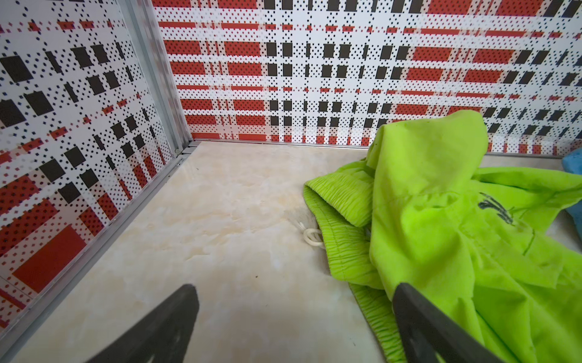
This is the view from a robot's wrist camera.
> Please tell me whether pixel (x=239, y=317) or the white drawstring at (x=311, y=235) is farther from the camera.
The white drawstring at (x=311, y=235) is the more distant one.
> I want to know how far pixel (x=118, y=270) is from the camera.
Its depth is about 22.5 centimetres.
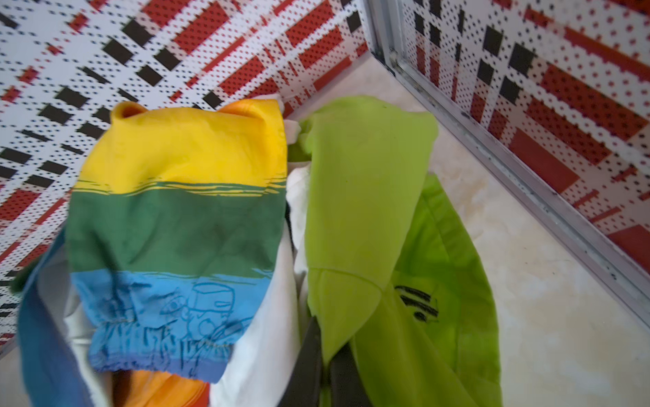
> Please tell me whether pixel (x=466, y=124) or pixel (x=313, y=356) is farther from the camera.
Pixel (x=466, y=124) is the more distant one.
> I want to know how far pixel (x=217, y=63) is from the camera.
Its depth is about 30.3 centimetres.
